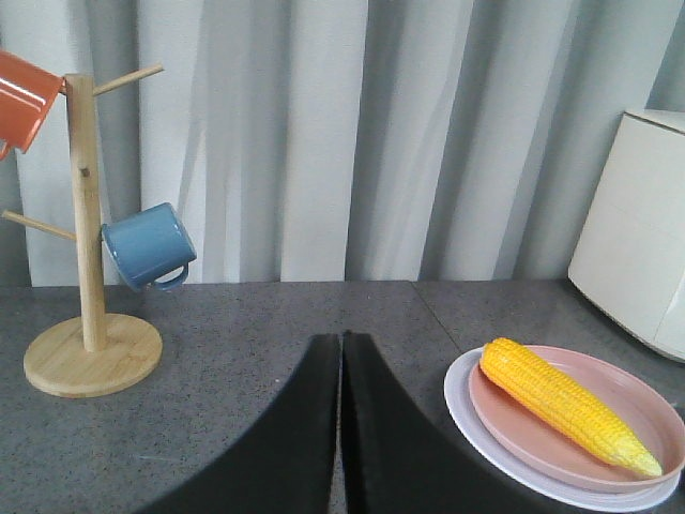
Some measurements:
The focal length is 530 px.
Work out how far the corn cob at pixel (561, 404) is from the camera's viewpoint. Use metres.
about 0.502 m

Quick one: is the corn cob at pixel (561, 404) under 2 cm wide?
nope

